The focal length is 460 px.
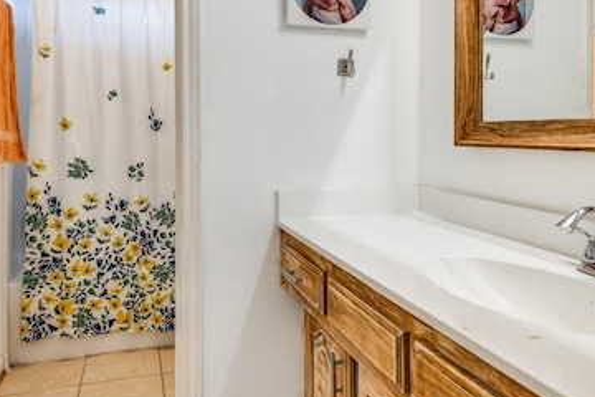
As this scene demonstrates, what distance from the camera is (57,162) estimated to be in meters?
2.20

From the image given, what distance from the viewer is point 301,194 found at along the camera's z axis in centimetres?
156

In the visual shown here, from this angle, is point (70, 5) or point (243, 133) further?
point (70, 5)

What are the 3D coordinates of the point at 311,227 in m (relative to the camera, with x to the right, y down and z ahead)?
(0.04, 0.08, 1.44)

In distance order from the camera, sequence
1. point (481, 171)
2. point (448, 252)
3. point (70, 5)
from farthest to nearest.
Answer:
point (70, 5), point (481, 171), point (448, 252)

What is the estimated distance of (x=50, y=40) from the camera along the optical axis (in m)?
2.11

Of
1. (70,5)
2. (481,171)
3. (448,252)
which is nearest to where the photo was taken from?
(448,252)

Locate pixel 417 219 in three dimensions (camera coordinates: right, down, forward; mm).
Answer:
(393, 59, 1570)

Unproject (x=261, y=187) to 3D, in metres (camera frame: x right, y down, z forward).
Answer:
(-0.12, -0.04, 1.55)

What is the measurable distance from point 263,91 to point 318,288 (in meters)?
0.66

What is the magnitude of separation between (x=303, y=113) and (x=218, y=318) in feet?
2.40

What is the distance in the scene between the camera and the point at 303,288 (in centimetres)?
135

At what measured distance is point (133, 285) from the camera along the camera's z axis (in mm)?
2384

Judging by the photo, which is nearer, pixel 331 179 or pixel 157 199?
pixel 331 179

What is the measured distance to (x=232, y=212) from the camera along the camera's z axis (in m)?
1.53

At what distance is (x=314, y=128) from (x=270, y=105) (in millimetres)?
176

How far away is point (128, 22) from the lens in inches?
87.7

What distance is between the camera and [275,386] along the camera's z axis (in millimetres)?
1665

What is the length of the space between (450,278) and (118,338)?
6.21 feet

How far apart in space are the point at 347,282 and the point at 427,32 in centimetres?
100

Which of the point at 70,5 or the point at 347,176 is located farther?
the point at 70,5

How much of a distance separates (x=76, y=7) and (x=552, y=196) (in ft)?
7.12

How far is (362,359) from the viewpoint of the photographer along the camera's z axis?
1.03 meters
